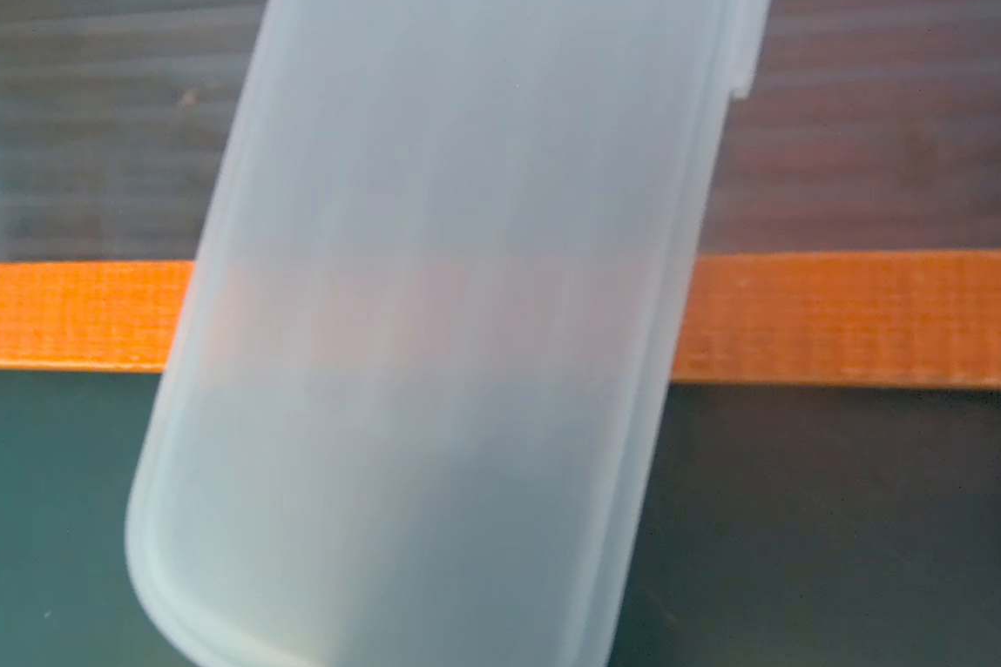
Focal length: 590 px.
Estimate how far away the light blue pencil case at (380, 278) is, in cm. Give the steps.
Physical span ≈ 8.0 cm
Edges: (203, 234), (674, 351)
Apparent span = √((674 − 203)² + (351 − 234)²) = 485 px
Distance from the camera = focal length × physical span ÷ apparent span = 590 × 8.0 ÷ 485 = 9.7 cm
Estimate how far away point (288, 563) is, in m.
0.091
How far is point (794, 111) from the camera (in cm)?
11.2
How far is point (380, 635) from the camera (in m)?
0.088
